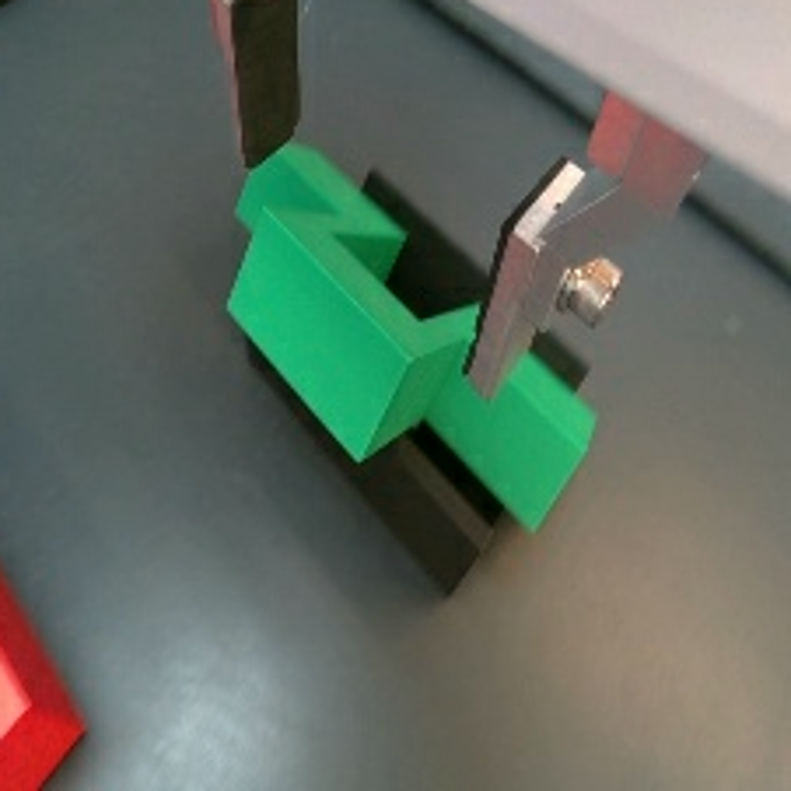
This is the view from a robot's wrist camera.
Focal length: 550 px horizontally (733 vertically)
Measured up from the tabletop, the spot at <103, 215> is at 0 inches.
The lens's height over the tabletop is 9 inches.
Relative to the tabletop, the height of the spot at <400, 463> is 2 inches.
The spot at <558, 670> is 0 inches above the tabletop.
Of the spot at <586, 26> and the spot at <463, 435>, the spot at <586, 26> is higher.
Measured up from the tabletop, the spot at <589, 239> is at 6 inches.
